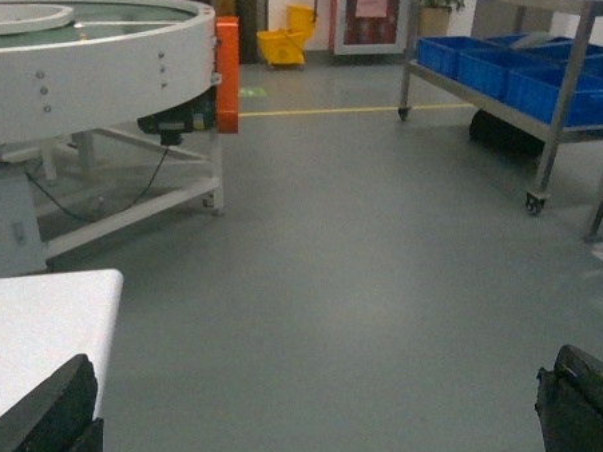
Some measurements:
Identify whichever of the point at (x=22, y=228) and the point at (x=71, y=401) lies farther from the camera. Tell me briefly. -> The point at (x=22, y=228) lies farther out.
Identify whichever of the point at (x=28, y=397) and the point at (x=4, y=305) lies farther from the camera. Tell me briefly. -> The point at (x=4, y=305) lies farther out.
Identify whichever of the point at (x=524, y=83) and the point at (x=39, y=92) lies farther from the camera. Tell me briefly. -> The point at (x=524, y=83) lies farther out.
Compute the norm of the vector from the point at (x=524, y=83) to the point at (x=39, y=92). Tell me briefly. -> Somewhere around 2.10 meters.
